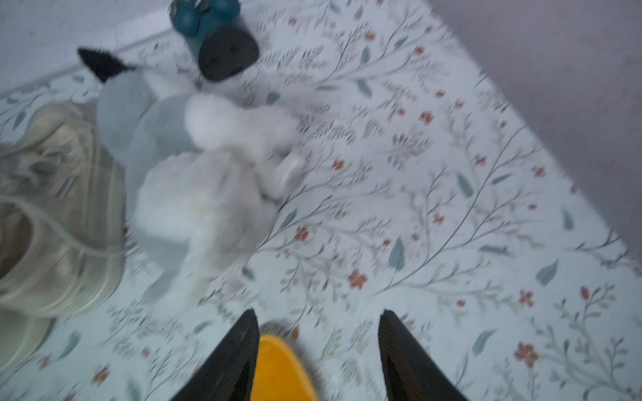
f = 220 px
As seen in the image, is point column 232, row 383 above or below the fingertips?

Below.

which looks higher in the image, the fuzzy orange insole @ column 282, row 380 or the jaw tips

The jaw tips.

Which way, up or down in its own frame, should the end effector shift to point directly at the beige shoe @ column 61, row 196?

Down.

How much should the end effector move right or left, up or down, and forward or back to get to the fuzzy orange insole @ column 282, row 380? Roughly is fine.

Left 3 centimeters, then down 15 centimeters, then forward 5 centimeters.

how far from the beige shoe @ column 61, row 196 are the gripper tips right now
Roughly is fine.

32 centimeters.

